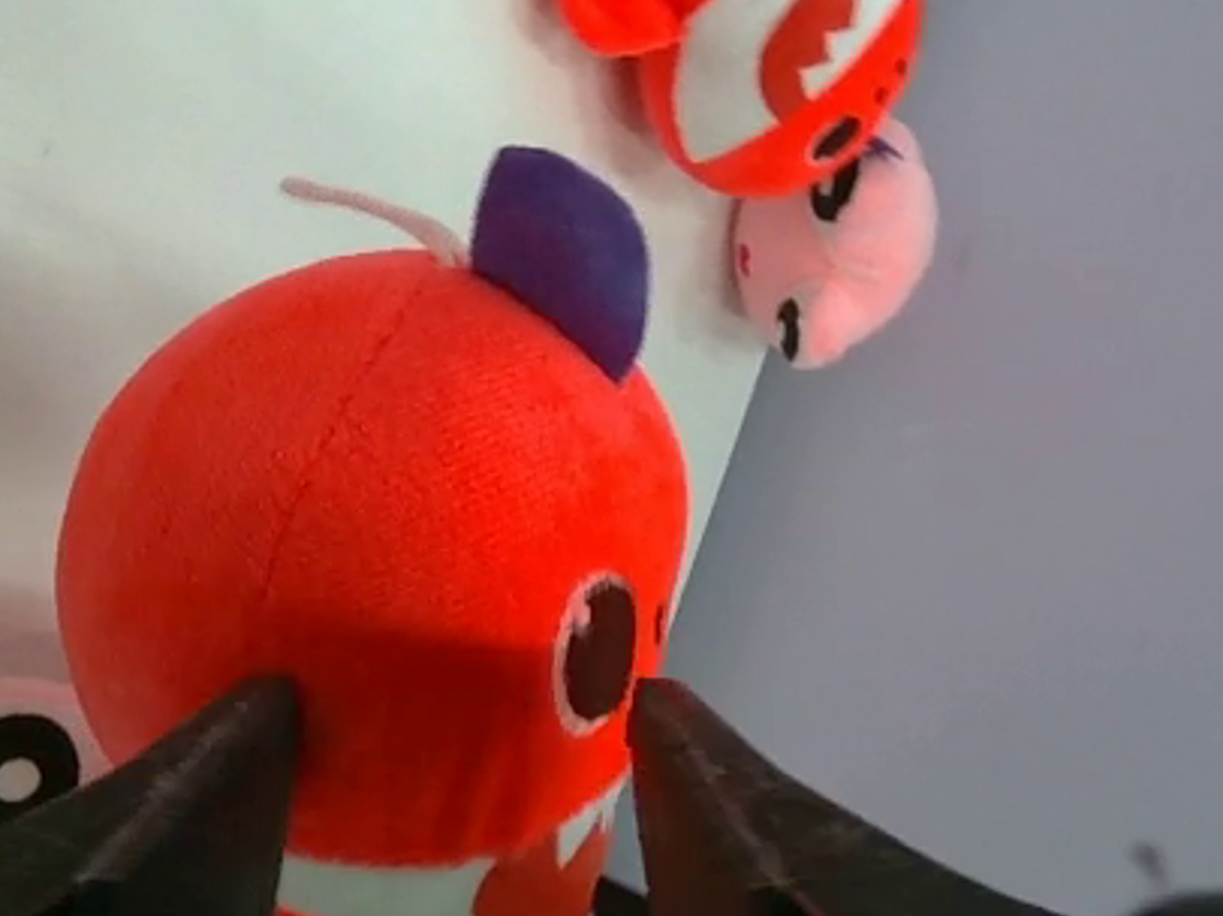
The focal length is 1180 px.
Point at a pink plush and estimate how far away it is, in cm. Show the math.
Location: (832, 257)
Opposite edges: (745, 306), (935, 197)
Span in the image = √((935 − 745)² + (306 − 197)²) = 219 px
Real span ≈ 9.6 cm
Distance from the camera = focal length × real span / span in the image = 1180 × 9.6 / 219 = 51.7 cm
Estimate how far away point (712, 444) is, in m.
0.628
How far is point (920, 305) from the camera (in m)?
0.664
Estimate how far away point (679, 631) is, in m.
0.719
